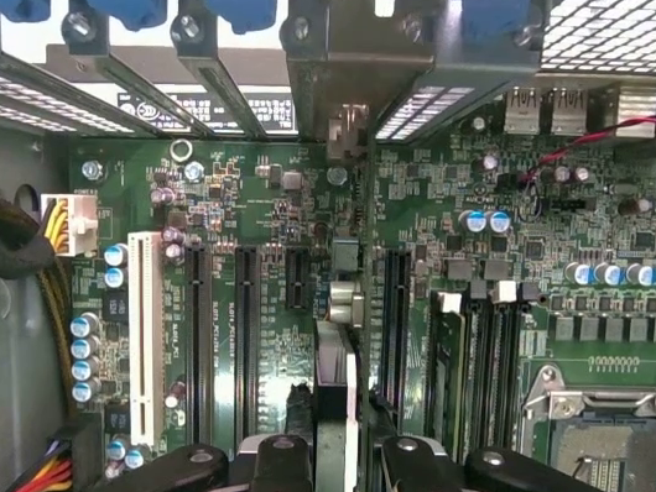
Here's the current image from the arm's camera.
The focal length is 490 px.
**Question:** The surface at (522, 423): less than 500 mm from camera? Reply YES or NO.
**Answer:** YES

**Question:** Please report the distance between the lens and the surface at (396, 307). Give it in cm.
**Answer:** 20.2 cm

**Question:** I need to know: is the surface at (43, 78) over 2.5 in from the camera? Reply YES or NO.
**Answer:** YES

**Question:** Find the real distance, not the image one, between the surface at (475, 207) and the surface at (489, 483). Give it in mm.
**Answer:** 129 mm

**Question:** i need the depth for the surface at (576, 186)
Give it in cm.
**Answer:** 20.2 cm

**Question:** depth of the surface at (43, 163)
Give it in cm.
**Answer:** 18.9 cm

